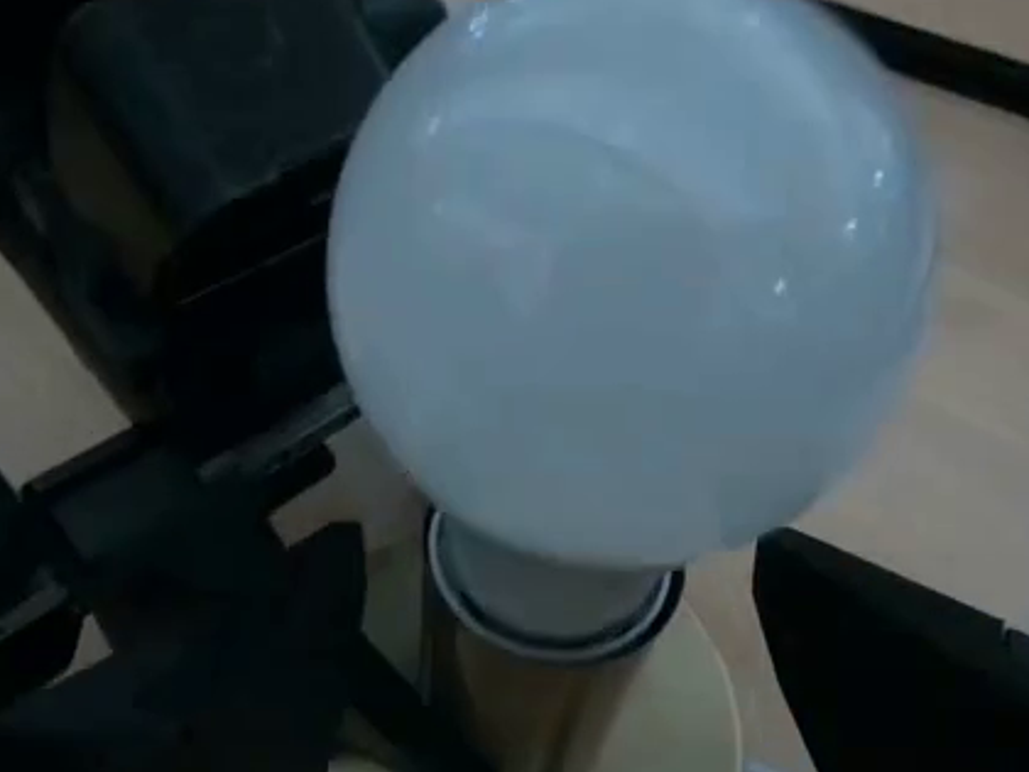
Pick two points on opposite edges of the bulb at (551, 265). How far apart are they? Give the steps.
Real span ≈ 5.8 cm
Edge pixels: (329, 265), (932, 265)
Span in the image = 932 - 329 = 603 px
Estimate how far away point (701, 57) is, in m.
0.07
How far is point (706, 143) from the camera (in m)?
0.07
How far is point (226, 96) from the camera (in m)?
0.10
